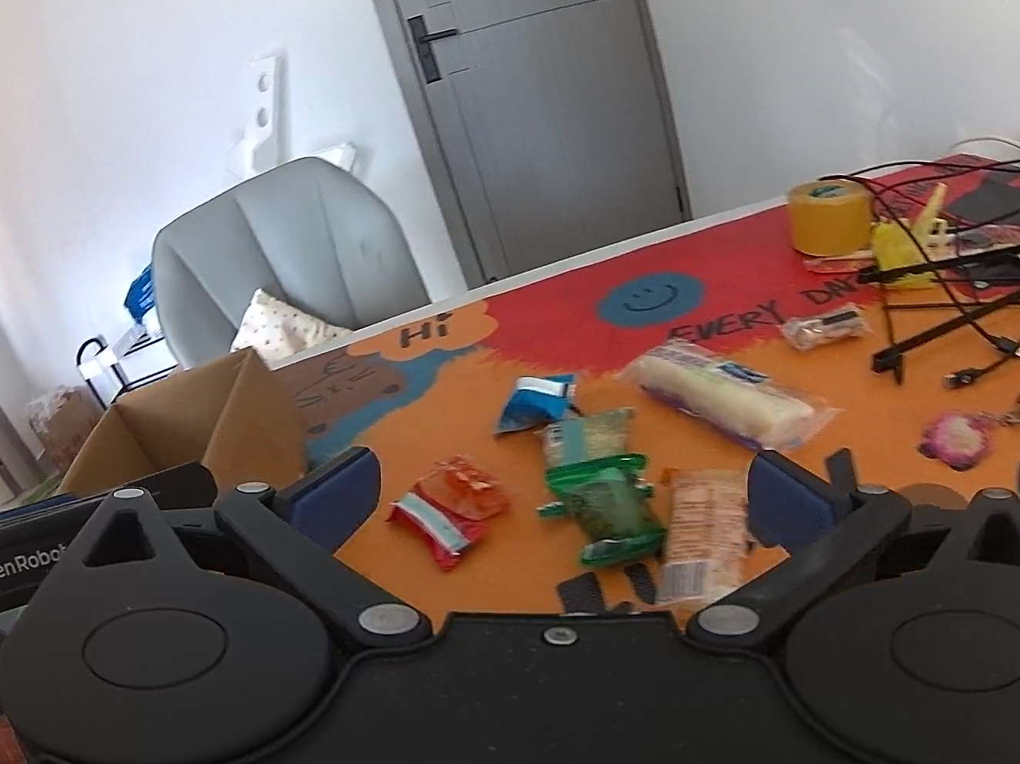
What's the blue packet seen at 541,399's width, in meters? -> I'd estimate 0.033 meters.
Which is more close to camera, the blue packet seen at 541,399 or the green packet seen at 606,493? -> The green packet is in front.
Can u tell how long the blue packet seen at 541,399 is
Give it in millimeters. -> Probably 47 millimeters.
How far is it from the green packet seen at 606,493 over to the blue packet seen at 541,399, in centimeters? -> It comes to 10.8 centimeters.
